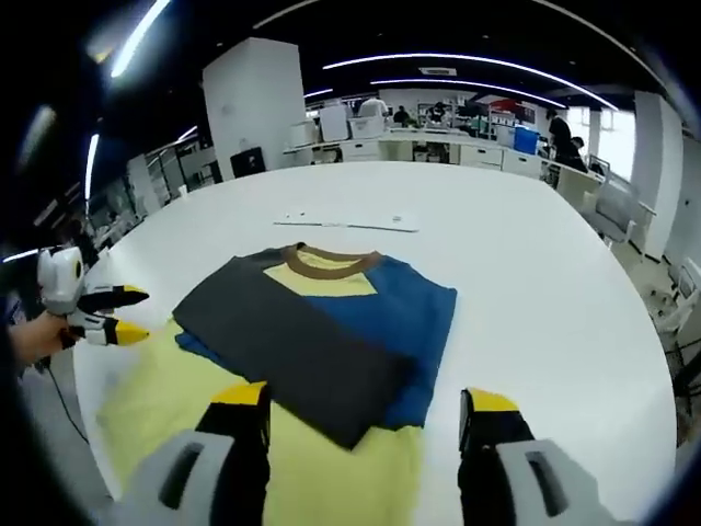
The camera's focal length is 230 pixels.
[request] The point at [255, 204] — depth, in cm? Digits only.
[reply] 58.7
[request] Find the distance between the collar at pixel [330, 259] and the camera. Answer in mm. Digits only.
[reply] 318
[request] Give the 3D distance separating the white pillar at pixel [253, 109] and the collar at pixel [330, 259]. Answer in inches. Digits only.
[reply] 121.5
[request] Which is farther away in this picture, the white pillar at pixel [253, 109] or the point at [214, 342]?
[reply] white pillar at pixel [253, 109]
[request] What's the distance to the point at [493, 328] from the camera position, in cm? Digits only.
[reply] 19.9
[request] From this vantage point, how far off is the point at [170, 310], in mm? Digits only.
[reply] 270
